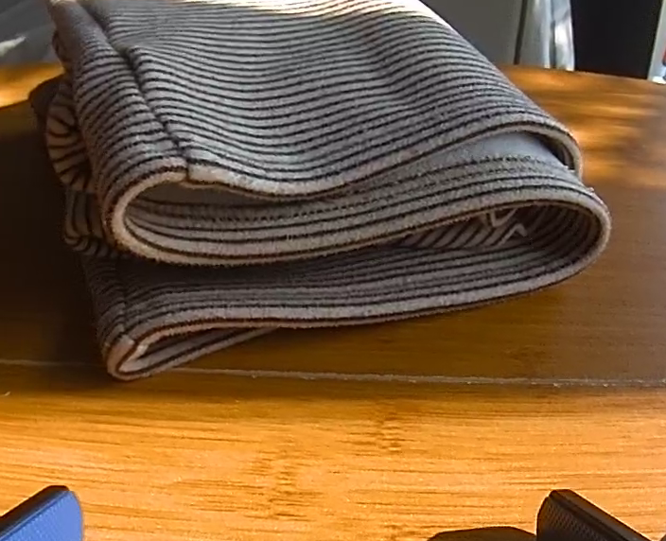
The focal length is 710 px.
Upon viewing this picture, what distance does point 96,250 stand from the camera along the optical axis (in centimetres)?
19.9

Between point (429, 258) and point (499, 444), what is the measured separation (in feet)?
0.212

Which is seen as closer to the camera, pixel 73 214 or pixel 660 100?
pixel 73 214

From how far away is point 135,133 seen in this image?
164 mm

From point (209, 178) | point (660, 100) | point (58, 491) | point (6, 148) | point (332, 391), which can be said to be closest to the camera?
point (58, 491)

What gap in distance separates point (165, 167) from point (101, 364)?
6.7 cm

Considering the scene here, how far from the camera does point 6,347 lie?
19.6 cm

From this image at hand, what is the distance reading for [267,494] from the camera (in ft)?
0.521

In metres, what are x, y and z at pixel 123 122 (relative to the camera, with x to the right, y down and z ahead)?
(-0.051, -0.037, 0.166)

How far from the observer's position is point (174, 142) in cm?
16.4

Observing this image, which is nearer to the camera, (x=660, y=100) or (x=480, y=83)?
(x=480, y=83)

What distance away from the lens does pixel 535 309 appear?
0.218 meters

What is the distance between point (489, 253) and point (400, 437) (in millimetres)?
75

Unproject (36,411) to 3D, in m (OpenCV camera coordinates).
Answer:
(-0.079, 0.037, 0.176)

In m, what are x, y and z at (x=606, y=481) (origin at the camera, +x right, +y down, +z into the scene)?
(0.069, 0.052, 0.162)

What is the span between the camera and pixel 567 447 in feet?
0.565

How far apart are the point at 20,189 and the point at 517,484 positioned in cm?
22.5

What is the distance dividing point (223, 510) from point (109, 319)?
2.47 inches

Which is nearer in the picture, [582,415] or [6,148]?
[582,415]

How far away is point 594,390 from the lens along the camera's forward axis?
189 mm

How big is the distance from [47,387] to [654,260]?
210 mm

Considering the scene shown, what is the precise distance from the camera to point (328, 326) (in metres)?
0.206

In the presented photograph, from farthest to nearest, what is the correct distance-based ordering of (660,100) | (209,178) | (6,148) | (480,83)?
(660,100) > (6,148) > (480,83) > (209,178)
